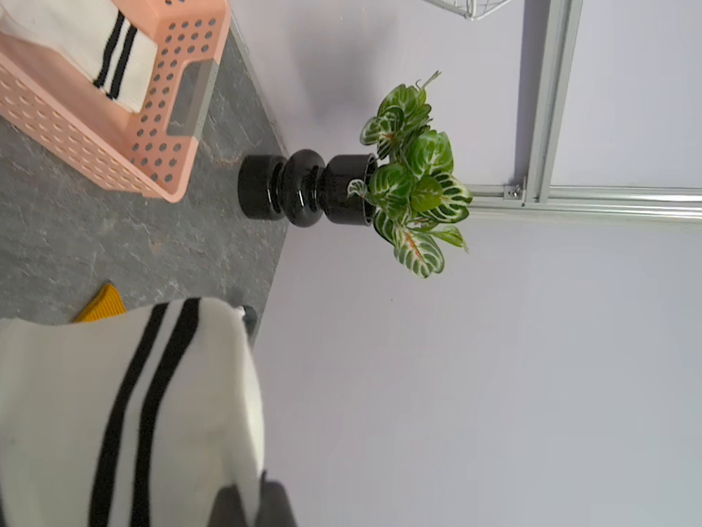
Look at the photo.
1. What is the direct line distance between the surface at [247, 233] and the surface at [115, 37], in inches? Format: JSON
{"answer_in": 14}
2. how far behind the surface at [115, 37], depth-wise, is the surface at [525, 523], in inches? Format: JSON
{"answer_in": 11}
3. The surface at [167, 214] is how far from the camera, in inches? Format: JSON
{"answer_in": 20}
